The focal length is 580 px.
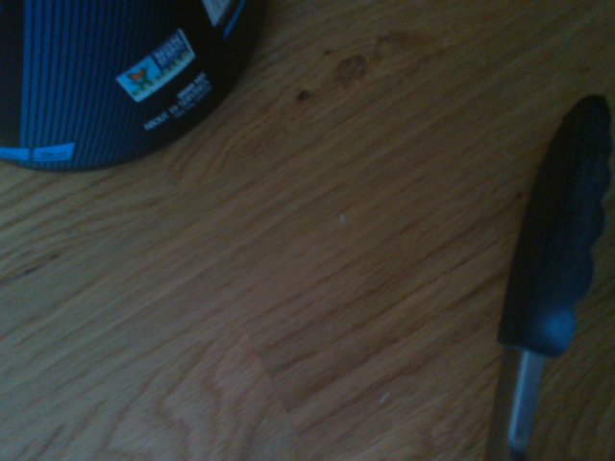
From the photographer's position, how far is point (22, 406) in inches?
7.68

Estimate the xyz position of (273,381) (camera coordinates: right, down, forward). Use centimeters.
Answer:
(-1.2, 5.1, 19.1)

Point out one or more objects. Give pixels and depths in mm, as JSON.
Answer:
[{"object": "blue label", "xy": [107, 72], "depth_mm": 152}]

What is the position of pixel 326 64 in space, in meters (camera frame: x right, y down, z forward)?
(0.006, -0.058, 0.211)

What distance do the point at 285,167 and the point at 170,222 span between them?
0.146 ft

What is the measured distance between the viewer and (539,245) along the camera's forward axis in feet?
0.574

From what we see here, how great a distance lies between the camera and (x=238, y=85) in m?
0.211

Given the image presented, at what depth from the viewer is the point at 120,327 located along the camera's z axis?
7.79 inches

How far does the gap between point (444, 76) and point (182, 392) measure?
0.463ft

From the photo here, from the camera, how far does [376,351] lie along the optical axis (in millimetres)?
191

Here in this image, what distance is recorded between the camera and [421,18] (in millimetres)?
212

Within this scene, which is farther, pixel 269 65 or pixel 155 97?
pixel 269 65

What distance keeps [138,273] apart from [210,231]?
2.8cm

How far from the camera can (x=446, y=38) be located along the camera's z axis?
0.689 feet

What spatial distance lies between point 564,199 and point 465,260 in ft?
0.121

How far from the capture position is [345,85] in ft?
0.685

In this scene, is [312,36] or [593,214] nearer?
[593,214]
